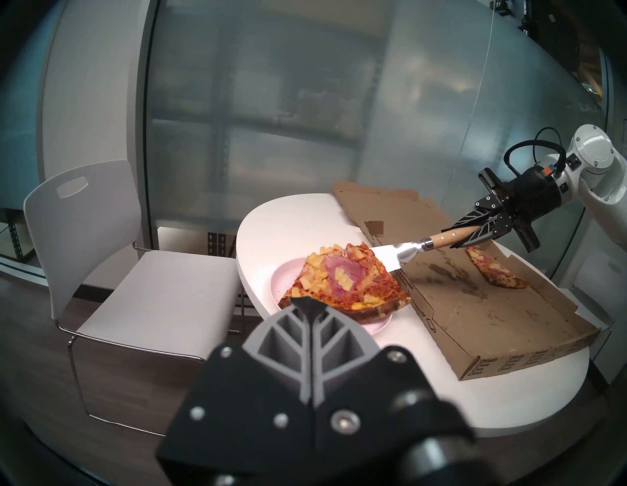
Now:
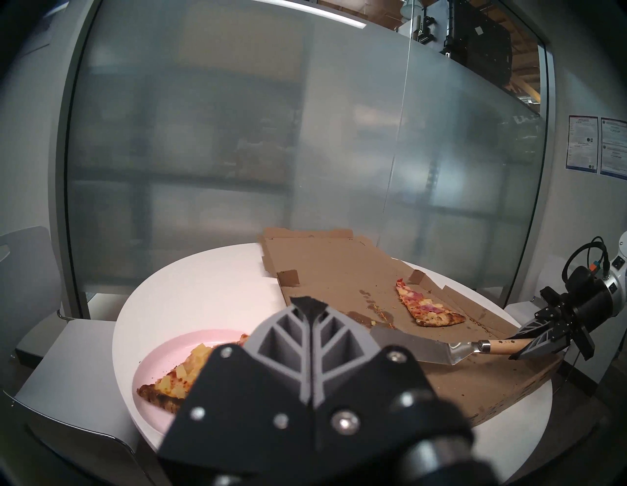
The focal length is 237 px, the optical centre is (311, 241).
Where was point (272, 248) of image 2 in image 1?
[346, 200]
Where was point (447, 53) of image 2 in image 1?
[525, 30]
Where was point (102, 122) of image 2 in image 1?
[181, 63]
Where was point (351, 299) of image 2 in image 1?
[431, 254]
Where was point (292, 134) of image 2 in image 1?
[371, 87]
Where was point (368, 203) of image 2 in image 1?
[437, 166]
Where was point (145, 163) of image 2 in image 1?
[224, 107]
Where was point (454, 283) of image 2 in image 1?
[515, 255]
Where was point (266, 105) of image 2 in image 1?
[348, 56]
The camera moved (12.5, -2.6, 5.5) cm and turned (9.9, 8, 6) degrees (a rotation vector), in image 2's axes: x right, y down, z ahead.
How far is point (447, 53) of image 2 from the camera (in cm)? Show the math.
Same point in image 1: (525, 30)
Lens distortion: too large to triangulate
Depth ~ 108.1 cm
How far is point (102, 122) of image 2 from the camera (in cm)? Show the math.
Same point in image 1: (181, 63)
Lens distortion: too large to triangulate
Depth ~ 72.3 cm
